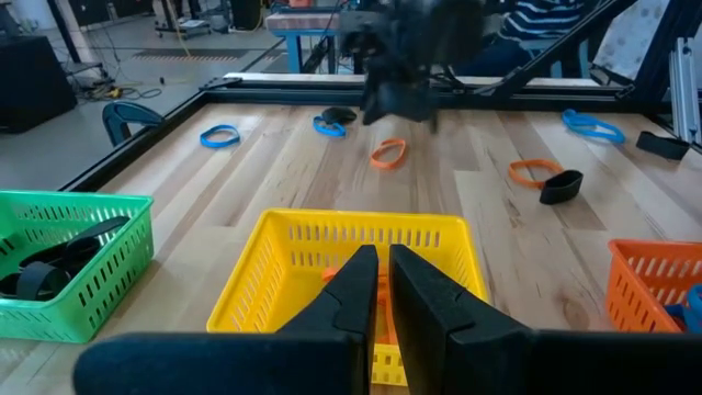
Depth reading at point (656, 76)? (Unit: cm) -> 52.4
Taking point (541, 273) as the closer one, how much farther is point (589, 181)? (Unit: cm) -> 11.0
What depth does the camera see point (291, 222) at? (Unit: cm) -> 27.2
Give the depth of point (244, 194) relative to the camera. (Unit: cm) -> 39.3
Give me the range from the camera to point (476, 86). (Unit: cm) -> 61.2
Find the distance between point (510, 226) and the camera. (Unit: cm) -> 34.0
